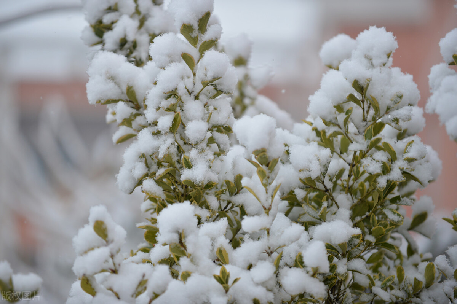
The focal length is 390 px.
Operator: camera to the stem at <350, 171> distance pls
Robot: Somewhere near 49.3 cm.
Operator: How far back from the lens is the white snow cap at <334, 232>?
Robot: The camera is 44.3 cm from the white snow cap at <334, 232>.
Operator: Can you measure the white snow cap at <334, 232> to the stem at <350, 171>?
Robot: Looks like 9.0 cm.
